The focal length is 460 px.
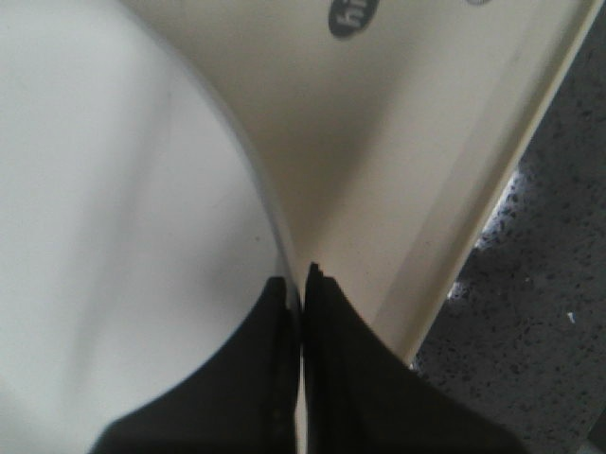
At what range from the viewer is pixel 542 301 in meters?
0.182

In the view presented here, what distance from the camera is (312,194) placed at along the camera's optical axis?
194 millimetres

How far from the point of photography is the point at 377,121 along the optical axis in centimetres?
18.8

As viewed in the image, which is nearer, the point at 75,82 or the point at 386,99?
the point at 75,82

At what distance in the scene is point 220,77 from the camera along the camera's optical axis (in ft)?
0.656

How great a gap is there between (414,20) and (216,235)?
0.116 m

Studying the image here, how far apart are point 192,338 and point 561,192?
0.146m

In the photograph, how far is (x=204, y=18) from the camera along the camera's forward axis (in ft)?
0.659

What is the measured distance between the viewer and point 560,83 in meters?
0.178

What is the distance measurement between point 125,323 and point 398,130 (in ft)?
0.411

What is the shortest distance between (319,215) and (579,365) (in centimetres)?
11.6

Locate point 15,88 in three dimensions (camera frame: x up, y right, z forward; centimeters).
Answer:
(4.0, -9.8, 15.9)

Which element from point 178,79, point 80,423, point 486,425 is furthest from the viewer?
point 80,423

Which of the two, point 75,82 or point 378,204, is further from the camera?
point 378,204

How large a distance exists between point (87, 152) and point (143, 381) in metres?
0.081

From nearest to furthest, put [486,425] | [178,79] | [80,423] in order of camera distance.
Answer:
[486,425], [178,79], [80,423]

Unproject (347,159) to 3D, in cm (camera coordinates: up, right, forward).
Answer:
(1.9, 1.8, 19.1)

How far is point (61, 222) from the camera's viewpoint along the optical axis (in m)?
0.164

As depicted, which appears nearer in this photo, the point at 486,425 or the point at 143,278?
the point at 486,425

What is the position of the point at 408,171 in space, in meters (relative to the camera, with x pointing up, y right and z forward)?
(0.014, 0.042, 0.187)

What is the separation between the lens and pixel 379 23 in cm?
18.8

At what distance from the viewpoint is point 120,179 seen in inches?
6.18

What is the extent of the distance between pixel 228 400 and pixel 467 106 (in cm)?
15.4
